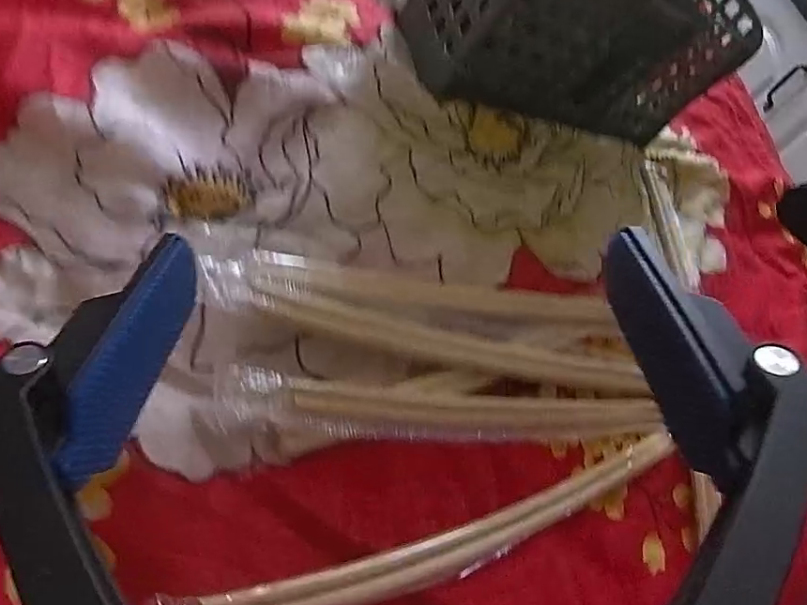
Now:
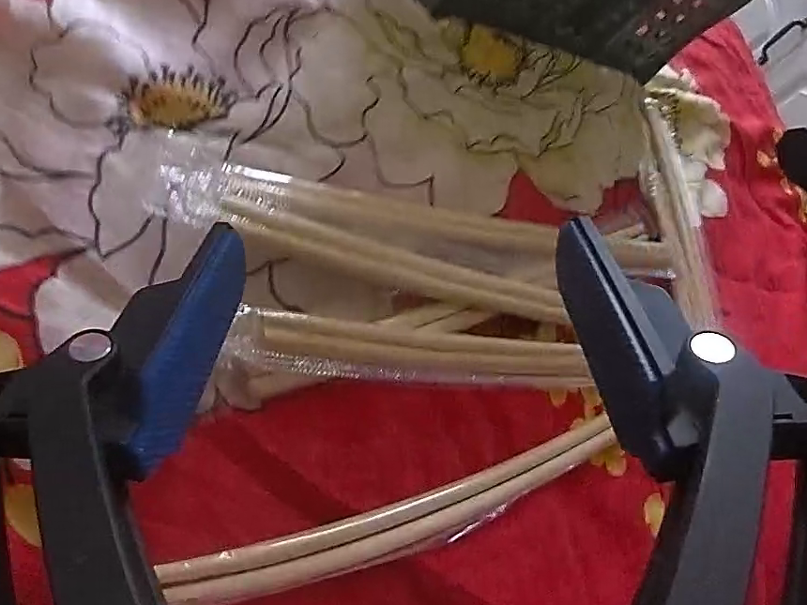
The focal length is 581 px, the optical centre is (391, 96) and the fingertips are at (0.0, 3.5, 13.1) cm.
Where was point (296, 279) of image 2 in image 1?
[320, 352]
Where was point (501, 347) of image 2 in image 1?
[505, 405]
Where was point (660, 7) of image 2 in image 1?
[657, 78]
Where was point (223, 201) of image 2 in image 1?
[254, 284]
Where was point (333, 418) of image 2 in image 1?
[354, 473]
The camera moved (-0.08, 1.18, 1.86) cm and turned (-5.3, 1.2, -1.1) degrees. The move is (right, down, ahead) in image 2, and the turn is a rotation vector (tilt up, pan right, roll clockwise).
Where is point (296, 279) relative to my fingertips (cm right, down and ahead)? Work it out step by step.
Same point in image 1: (320, 352)
Lens distortion: too large to triangulate
Estimated depth ≈ 14.2 cm
Right of the camera ≈ -2.4 cm
Down from the camera ≈ 4.7 cm
From the fingertips = (right, down, depth) - fingertips = (-2.4, 4.7, 14.2) - (0.0, 3.5, 13.1) = (-2.4, 1.2, 1.1) cm
Would the fingertips close on that exact spot? maybe
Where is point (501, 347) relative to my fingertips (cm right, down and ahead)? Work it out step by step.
Same point in image 1: (505, 405)
Lens distortion: too large to triangulate
Estimated depth ≈ 15.5 cm
Right of the camera ≈ 3.2 cm
Down from the camera ≈ 7.3 cm
From the fingertips = (right, down, depth) - fingertips = (3.2, 7.3, 15.5) - (0.0, 3.5, 13.1) = (3.2, 3.8, 2.4) cm
Would the fingertips close on that exact spot? no
